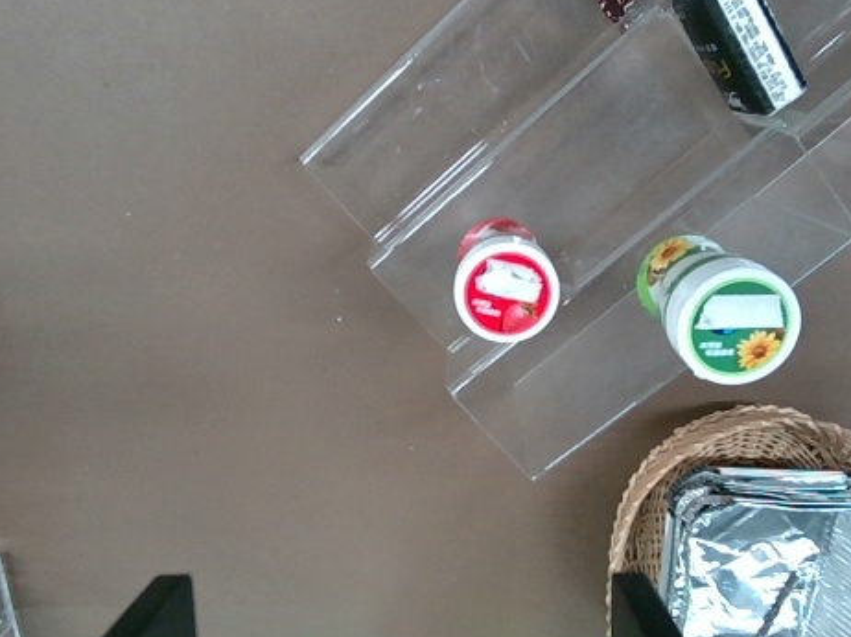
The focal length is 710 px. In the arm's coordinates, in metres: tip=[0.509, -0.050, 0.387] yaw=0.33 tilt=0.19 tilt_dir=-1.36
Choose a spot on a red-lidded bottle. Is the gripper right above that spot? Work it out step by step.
Red-lidded bottle: at (505, 288)
Going straight down, the gripper lands at: (450, 242)
Offset right in the image ≈ 0.033 m
Offset up in the image ≈ 0.008 m (measured parallel to the ground, though from here the point appears below the landing spot)
Image right, in the arm's axes = (cos(yaw), sin(yaw)) = (cos(0.33), sin(0.33)) = (0.946, 0.324)
Image up, in the arm's axes = (-sin(yaw), cos(yaw)) = (-0.324, 0.946)
Move = offset right × image right + offset up × image up = 0.033 × (0.946, 0.324) + 0.008 × (-0.324, 0.946) = (0.029, 0.018) m
Goal = tip + move = (0.509, -0.050) + (0.029, 0.018) = (0.538, -0.032) m
Length of the move = √(0.029² + 0.018²) = 0.034 m
Lined up (within 0.02 m)? 0.034 ≥ 0.02, so no
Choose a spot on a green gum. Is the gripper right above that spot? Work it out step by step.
Green gum: at (734, 315)
Going straight down, the gripper lands at: (450, 242)
Offset right in the image ≈ 0.129 m
Offset up in the image ≈ 0.009 m (measured parallel to the ground, though from here the point appears below the landing spot)
Image right, in the arm's axes = (cos(yaw), sin(yaw)) = (cos(0.33), sin(0.33)) = (0.946, 0.324)
Image up, in the arm's axes = (-sin(yaw), cos(yaw)) = (-0.324, 0.946)
Move = offset right × image right + offset up × image up = 0.129 × (0.946, 0.324) + 0.009 × (-0.324, 0.946) = (0.119, 0.050) m
Goal = tip + move = (0.509, -0.050) + (0.119, 0.050) = (0.628, 0.000) m
Length of the move = √(0.119² + 0.050²) = 0.129 m
Lined up (within 0.02 m)? 0.129 ≥ 0.02, so no
